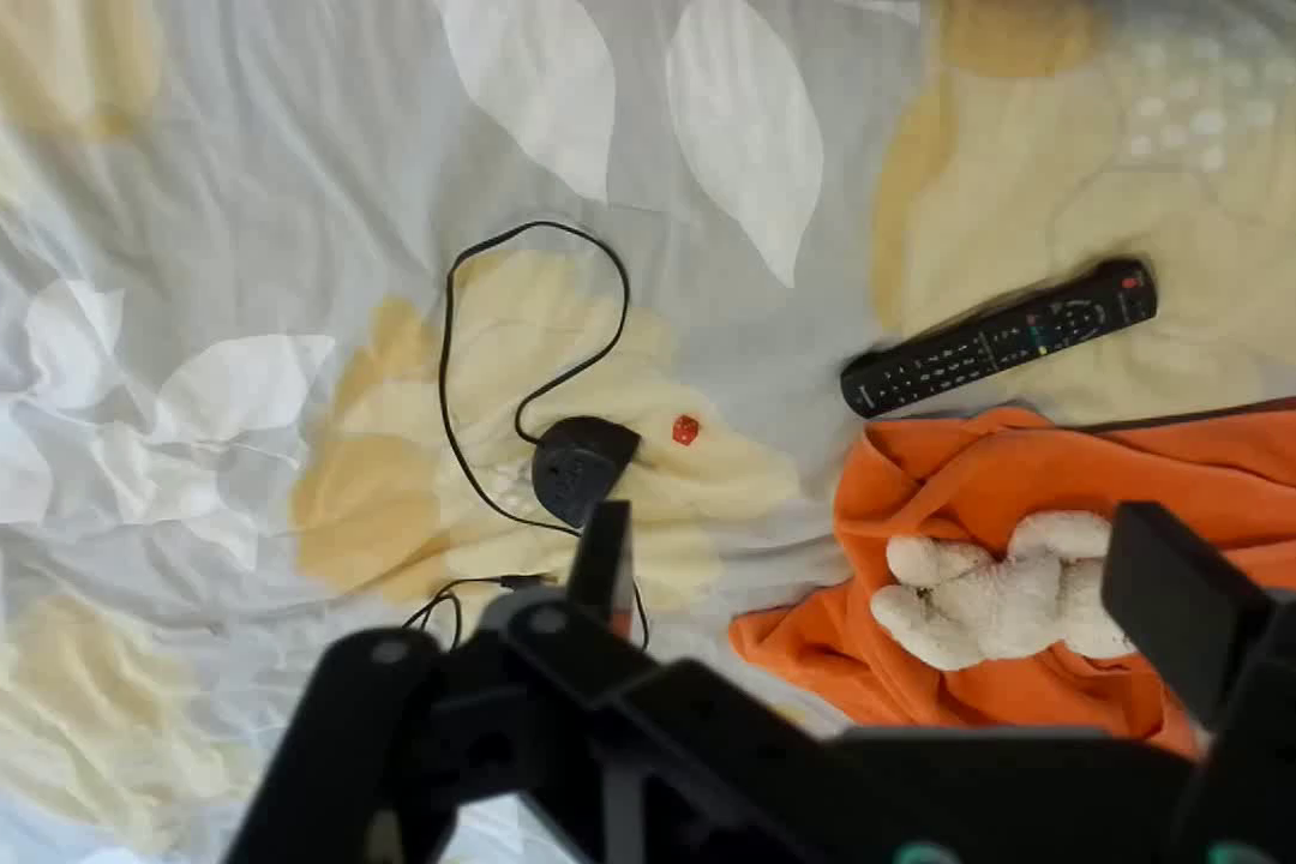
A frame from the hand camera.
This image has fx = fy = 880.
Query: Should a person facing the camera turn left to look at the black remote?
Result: yes
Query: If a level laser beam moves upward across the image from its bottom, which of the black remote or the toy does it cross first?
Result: the toy
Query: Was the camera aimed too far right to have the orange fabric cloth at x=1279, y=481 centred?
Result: no
